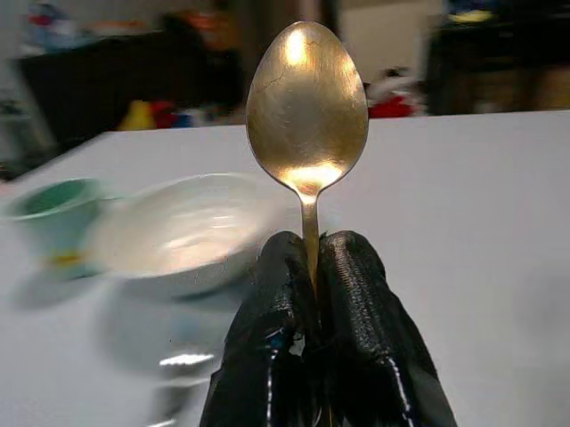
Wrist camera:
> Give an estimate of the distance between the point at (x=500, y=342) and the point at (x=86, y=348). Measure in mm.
305mm
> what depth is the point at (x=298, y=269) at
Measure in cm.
7.8cm
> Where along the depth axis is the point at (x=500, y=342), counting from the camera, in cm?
23.7cm
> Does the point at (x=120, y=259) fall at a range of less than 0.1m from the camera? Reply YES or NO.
NO
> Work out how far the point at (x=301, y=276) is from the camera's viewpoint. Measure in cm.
7.6cm
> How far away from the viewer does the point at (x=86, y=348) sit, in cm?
28.7cm
